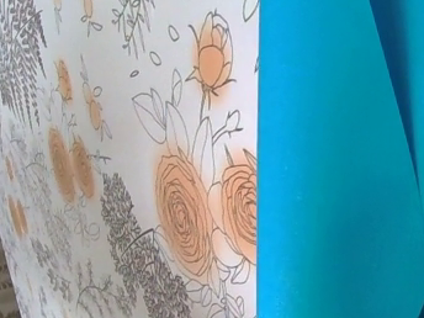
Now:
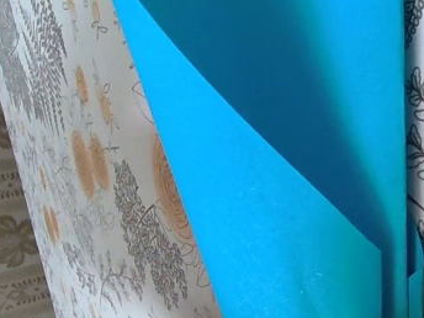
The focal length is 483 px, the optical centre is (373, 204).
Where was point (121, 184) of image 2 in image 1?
[111, 197]
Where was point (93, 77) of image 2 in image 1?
[80, 75]
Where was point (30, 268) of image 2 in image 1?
out of view
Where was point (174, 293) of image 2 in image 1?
out of view
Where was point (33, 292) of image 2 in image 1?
out of view
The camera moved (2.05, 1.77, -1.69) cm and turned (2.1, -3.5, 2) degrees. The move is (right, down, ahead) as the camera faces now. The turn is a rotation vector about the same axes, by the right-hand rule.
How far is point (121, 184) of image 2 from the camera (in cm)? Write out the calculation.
Match in image 1: (111, 197)
Lens distortion: small
With the camera's turn undone = (111, 197) rotated by (-2.1, 3.5, -2) degrees = (148, 223)
Disparity in y = 223 - 184 = 39 px
Pixels from centre = 223 - 204 = 19 px
Depth = (focal length * move down - pixels from centre * move ahead) / disparity = (483 * 1.77 - 19 * (-1.69)) / 39 = (854.91 - (-32.11)) / 39 = 887.02 / 39 = 22.7 cm
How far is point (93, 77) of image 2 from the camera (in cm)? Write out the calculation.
Match in image 1: (80, 75)
Lens distortion: too large to triangulate
Depth ~ 22.1 cm
